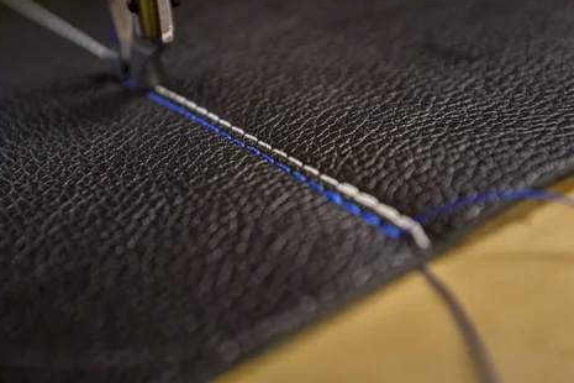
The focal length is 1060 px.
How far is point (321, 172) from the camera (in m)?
0.202
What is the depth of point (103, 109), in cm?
24.1
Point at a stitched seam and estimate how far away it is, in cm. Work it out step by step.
Location: (301, 176)
Edge pixels: (156, 92), (430, 242)
Span in pixels = √((430 − 156)² + (242 − 92)²) = 312 px
Physical span ≈ 5.5 cm
Depth = focal length × physical span / span in pixels = 1060 × 5.5 / 312 = 18.7 cm
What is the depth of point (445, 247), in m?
0.179
